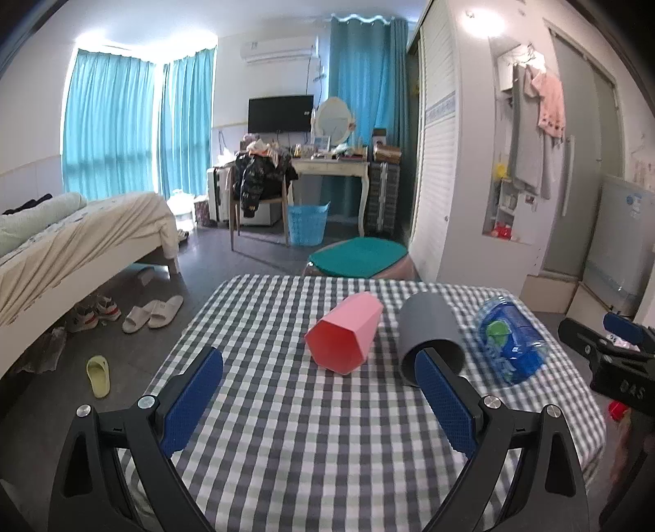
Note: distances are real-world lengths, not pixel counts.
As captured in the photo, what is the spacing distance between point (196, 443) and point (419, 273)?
1.685 meters

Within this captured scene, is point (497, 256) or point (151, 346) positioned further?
point (497, 256)

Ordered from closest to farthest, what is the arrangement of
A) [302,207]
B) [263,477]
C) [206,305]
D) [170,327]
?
[263,477] < [206,305] < [170,327] < [302,207]

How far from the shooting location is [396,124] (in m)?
2.177

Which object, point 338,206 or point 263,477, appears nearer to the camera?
point 263,477

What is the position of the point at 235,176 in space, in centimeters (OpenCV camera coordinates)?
(-60.9, -76.5, 167.4)

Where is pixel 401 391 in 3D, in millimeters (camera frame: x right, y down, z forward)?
(88, 117, 237)

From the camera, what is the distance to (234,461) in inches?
6.39

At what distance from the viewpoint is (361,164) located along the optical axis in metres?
2.088

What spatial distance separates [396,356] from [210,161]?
10.840 ft

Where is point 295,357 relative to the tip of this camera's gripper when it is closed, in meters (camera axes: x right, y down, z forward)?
(-0.026, 0.055, 0.151)

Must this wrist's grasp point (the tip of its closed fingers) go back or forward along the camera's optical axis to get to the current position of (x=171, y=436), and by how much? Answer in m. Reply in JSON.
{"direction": "back", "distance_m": 0.073}

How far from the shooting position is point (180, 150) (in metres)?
2.766

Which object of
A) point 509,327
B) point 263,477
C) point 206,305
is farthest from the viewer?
point 206,305

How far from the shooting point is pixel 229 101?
7.700 feet

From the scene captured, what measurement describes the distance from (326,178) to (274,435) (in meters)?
2.620

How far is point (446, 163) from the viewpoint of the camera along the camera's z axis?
44.18 inches

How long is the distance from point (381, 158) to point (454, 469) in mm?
2350

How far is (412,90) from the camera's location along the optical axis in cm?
191.2

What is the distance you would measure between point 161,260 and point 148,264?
0.115 meters

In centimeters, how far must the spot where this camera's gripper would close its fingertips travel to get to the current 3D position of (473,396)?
8.3

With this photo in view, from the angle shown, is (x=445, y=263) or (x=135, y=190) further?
(x=135, y=190)

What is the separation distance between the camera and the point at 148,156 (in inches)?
102.00

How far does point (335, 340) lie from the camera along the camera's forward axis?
0.813ft

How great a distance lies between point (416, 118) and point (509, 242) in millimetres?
1752

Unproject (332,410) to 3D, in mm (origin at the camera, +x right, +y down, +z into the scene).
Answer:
(14, 125, 219)

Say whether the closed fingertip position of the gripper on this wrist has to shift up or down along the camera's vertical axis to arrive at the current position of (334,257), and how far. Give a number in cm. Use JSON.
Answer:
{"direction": "up", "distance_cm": 9.5}
